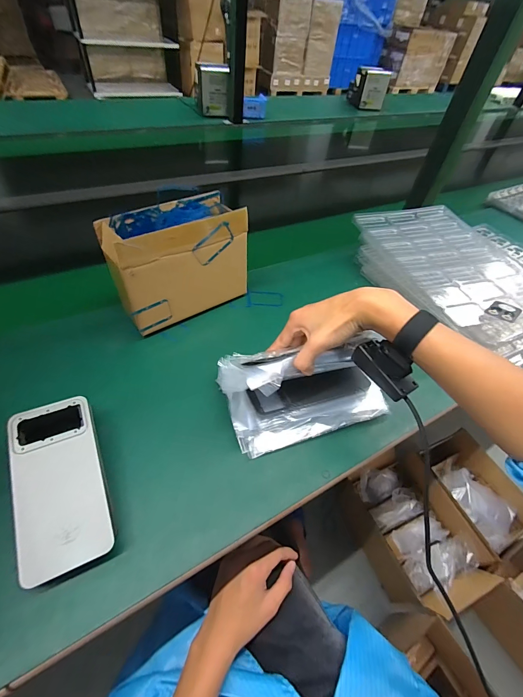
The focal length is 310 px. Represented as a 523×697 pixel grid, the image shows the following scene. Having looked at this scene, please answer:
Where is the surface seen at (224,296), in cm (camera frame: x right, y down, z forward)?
(-6.1, -8.7, 51.3)

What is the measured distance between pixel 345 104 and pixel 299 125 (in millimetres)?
505

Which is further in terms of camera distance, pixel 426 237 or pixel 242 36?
pixel 242 36

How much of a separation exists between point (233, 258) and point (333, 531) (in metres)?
0.921

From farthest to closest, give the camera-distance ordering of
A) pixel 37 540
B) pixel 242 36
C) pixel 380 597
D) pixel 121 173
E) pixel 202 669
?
pixel 121 173 → pixel 242 36 → pixel 380 597 → pixel 202 669 → pixel 37 540

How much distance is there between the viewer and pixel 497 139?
1951 millimetres

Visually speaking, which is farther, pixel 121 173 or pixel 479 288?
pixel 121 173

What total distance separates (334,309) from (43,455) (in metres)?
0.325

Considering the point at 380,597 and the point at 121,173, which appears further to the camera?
the point at 121,173

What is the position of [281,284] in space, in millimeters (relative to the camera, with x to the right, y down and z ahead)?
(37, -118, 571)

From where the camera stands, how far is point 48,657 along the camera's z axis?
247 mm

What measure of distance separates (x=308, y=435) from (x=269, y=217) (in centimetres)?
238.0

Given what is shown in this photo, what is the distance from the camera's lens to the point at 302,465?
359mm

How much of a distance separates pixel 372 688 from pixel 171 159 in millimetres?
1600

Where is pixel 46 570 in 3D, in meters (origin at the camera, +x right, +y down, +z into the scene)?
(-0.182, 0.188, 0.262)

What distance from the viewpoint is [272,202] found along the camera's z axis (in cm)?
237.1

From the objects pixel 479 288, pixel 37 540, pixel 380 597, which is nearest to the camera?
pixel 37 540

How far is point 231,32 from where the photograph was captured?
1.040 meters

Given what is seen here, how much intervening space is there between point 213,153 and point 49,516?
1420 millimetres

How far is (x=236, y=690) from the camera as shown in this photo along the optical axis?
34.1 centimetres

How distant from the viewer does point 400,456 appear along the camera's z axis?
38.75 inches

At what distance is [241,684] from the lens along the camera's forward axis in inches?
13.54

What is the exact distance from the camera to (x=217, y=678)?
335 mm
